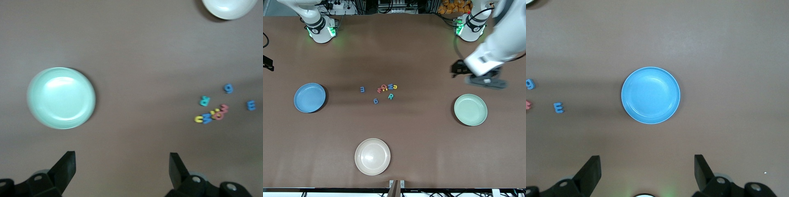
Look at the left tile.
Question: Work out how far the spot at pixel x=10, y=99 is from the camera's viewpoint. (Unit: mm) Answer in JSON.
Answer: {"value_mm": 510}

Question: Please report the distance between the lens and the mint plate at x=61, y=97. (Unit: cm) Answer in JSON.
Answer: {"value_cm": 52.0}

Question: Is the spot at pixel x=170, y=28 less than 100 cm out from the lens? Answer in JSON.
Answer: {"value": true}

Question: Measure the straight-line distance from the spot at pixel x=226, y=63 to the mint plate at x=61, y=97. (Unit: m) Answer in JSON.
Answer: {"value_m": 0.580}

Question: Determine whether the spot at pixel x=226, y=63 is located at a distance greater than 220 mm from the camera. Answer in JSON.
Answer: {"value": true}

